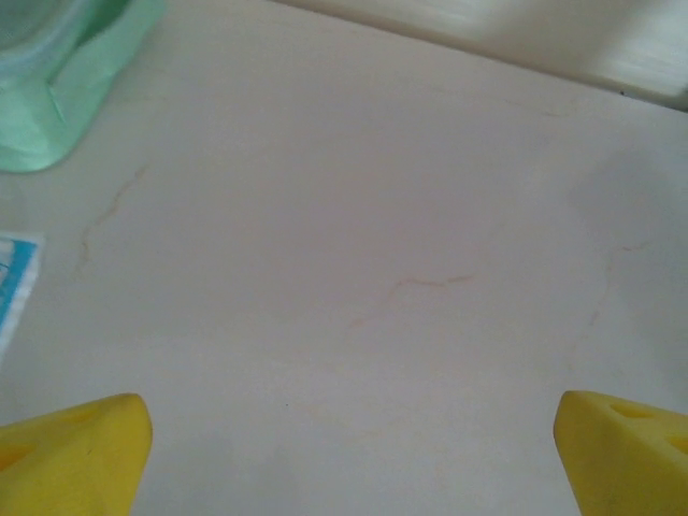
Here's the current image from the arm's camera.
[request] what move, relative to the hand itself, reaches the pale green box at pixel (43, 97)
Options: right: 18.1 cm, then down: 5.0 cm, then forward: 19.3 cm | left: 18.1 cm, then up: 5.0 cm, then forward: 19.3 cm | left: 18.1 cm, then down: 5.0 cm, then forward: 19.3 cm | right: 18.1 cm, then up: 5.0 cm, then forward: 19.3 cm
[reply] left: 18.1 cm, then up: 5.0 cm, then forward: 19.3 cm
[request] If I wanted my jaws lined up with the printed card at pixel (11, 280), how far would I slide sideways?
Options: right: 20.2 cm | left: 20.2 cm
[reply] left: 20.2 cm
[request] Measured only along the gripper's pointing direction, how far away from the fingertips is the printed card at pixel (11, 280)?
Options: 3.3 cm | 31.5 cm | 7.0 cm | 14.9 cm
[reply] 14.9 cm
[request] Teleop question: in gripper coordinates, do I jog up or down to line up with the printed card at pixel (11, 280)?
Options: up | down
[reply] down
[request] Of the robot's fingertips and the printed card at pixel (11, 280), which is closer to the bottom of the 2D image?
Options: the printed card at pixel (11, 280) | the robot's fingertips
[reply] the robot's fingertips
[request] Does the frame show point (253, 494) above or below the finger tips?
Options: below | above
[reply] below
